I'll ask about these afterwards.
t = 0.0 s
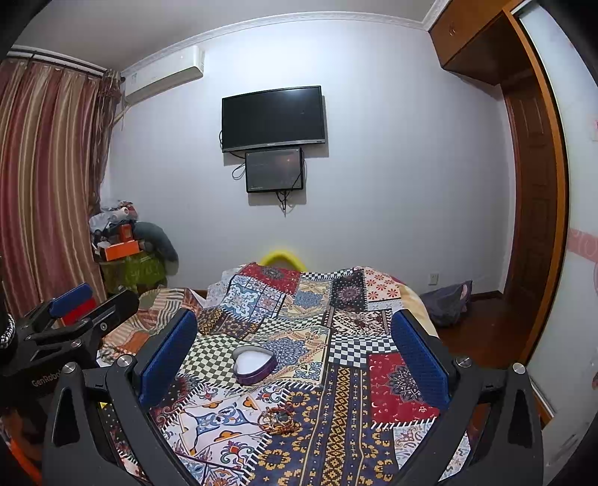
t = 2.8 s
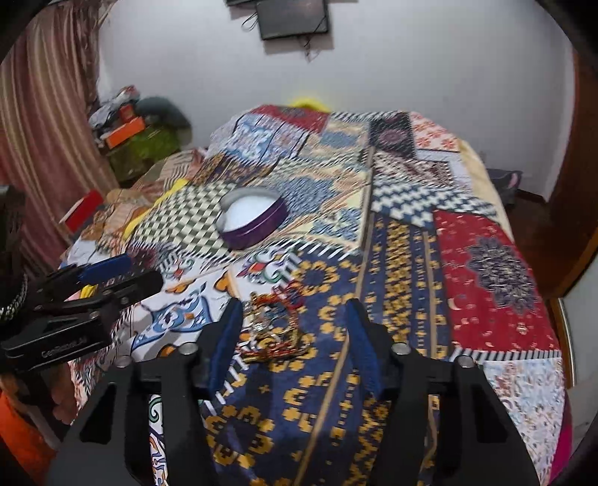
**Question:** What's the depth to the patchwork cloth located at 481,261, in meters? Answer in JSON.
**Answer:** {"result_m": 0.19}

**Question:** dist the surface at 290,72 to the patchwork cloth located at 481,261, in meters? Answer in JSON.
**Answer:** {"result_m": 1.42}

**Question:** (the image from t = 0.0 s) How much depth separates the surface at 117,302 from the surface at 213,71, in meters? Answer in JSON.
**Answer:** {"result_m": 1.19}

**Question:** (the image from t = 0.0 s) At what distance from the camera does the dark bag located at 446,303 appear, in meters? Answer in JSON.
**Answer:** {"result_m": 1.33}

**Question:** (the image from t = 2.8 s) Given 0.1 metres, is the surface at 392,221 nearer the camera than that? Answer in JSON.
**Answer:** {"result": false}

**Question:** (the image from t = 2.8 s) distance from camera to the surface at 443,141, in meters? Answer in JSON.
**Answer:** {"result_m": 0.49}

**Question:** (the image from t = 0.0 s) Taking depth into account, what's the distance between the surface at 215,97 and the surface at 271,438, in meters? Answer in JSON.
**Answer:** {"result_m": 1.99}

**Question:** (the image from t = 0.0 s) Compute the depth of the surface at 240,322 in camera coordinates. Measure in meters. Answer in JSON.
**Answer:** {"result_m": 0.71}

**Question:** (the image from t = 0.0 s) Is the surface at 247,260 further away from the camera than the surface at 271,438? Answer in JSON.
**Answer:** {"result": true}

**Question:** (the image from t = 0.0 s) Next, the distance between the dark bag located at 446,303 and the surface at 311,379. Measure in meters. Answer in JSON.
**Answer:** {"result_m": 1.43}

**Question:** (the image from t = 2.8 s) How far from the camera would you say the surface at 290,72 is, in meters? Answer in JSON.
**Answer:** {"result_m": 1.10}

